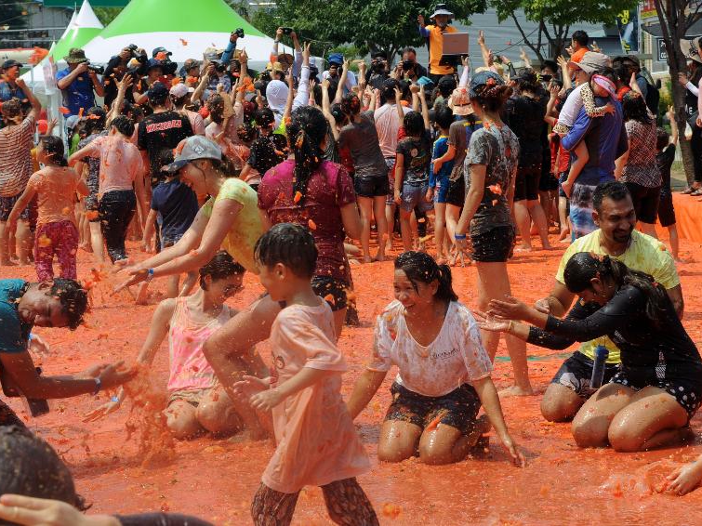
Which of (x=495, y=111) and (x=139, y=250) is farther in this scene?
(x=139, y=250)

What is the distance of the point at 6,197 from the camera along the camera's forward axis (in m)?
13.7

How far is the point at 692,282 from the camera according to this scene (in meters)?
11.1

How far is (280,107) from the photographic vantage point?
1566 centimetres

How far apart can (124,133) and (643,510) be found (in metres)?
8.33

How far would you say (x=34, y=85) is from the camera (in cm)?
2038

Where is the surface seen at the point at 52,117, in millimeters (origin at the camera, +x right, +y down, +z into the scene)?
(-5000, -2438, 17609)

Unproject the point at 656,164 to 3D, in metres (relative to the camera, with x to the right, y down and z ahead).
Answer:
(3.22, -1.04, 11.14)

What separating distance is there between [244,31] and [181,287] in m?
12.6

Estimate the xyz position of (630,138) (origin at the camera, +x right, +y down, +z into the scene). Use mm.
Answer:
(2911, -1301, 10990)

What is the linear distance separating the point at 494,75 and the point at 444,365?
257cm

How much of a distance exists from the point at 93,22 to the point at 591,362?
23.6 metres

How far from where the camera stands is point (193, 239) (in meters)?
6.24

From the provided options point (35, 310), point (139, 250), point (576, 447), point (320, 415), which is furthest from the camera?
point (139, 250)

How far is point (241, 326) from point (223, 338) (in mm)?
139

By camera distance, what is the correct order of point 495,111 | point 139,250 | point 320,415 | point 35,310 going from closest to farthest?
point 320,415 → point 35,310 → point 495,111 → point 139,250

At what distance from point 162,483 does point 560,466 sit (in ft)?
6.90

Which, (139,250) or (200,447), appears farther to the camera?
(139,250)

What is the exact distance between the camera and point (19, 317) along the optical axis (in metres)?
4.97

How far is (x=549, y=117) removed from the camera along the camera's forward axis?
14261mm

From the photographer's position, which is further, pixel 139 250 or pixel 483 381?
pixel 139 250

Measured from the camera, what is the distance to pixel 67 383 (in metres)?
5.17

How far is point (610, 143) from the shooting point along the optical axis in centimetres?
917
